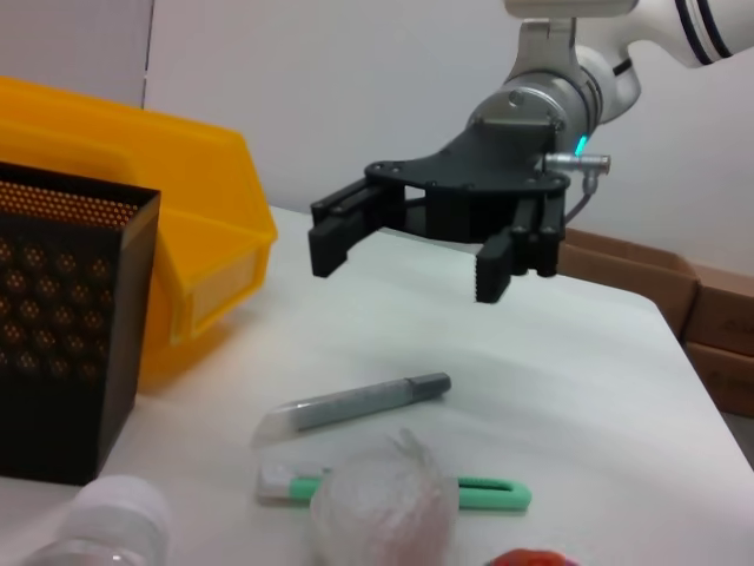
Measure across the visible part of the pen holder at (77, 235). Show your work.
Physical size ≈ 12.9 cm
Edge pixels: (52, 480), (80, 177)
Size in the image = √((80 − 52)² + (480 − 177)²) = 304 px
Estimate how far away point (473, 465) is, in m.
0.37
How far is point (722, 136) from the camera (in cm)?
256.8
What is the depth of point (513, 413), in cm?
43.2
